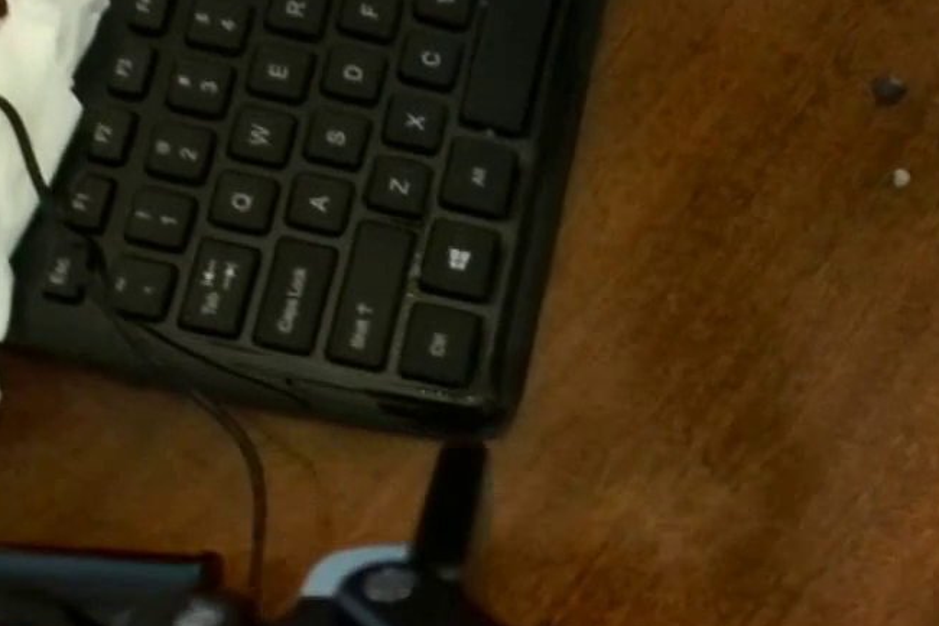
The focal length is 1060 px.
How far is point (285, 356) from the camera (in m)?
0.274
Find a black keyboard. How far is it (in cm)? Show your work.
Location: (335, 75)
Endpoints: (90, 53), (572, 152)
Apparent size = sqrt((572 - 90)^2 + (152 - 53)^2) = 492 px
Real size ≈ 13.2 cm
Distance = focal length * real size / apparent size = 1060 * 13.2 / 492 = 28.4 cm
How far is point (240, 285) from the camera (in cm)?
27.4
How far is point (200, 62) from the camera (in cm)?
28.3
